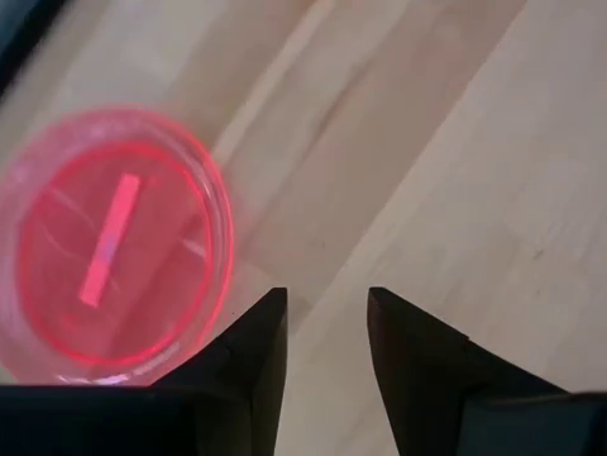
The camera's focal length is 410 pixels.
From the look of it, the pink plate at (108,279) is 22.1 centimetres from the camera.
From the look of it, point (361,224) is 20.1 centimetres from the camera.
From the look of it, point (302,103) is 21.8 centimetres from the camera.
From the look of it, point (372,147) is 20.7 centimetres from the camera.
From the look of it, point (137,297) is 21.6 centimetres from the camera.
From the look of it, point (104,347) is 21.5 centimetres from the camera.
Along the camera's viewing axis, point (333,357) is 19.3 centimetres out.
The z-distance from the camera to point (505,237) is 18.8 centimetres.
